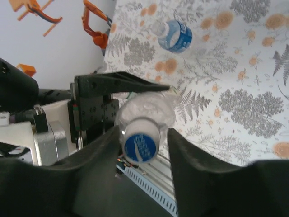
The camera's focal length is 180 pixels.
[request] Please say distance from gripper finger tip until the blue-label bottle at [175, 36]. (Unit: cm)
[reply] 28.0 cm
